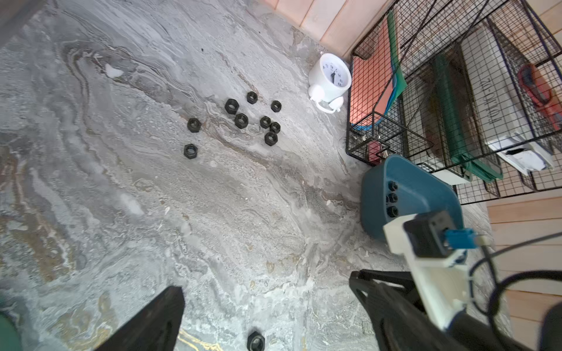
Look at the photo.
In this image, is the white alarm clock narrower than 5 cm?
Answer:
Nope.
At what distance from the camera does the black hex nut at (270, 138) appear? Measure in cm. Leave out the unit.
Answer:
34.7
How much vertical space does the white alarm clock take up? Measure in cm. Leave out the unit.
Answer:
4.0
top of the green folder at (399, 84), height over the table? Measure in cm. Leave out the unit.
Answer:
12.3
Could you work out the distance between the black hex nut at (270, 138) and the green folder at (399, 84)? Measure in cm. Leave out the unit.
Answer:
24.8
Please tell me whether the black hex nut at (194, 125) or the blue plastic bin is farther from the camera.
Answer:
blue plastic bin
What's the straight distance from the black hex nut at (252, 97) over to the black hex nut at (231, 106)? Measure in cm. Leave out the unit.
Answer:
4.5
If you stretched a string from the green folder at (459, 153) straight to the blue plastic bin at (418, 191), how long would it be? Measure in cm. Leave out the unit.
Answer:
11.1
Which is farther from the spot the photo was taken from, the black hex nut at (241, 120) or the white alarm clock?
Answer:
white alarm clock
